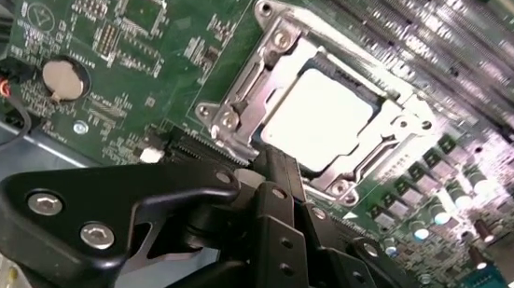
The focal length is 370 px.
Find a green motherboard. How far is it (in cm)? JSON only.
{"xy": [118, 27], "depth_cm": 16.7}
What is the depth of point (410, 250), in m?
0.227
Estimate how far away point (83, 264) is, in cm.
6.7
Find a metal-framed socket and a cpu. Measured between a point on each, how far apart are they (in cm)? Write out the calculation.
Metal-framed socket: pixel (230, 121), depth ≈ 18.4 cm
Cpu: pixel (318, 121), depth ≈ 17.5 cm
Gap in the image plane ≈ 4.2 cm
Depth gap = 18.4 - 17.5 = 0.9 cm
Straight-line distance = √(gap in the image plane² + depth gap²) = √(4.2² + 0.9²) = 4.3 cm
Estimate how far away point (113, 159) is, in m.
0.210
